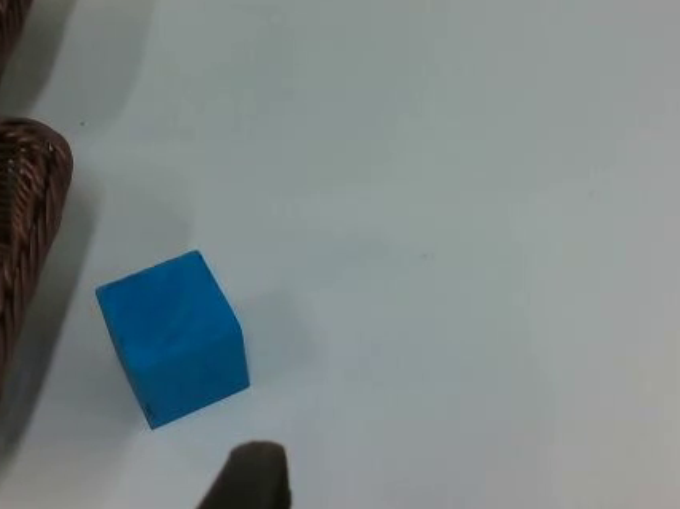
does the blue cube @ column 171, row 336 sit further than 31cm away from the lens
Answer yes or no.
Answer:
yes
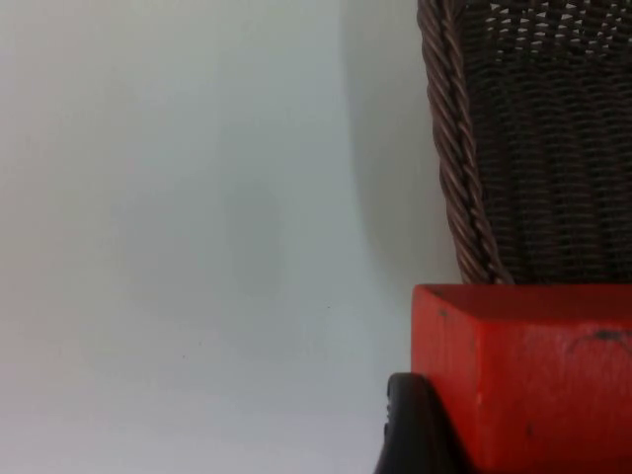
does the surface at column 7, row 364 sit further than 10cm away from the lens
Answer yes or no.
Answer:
yes
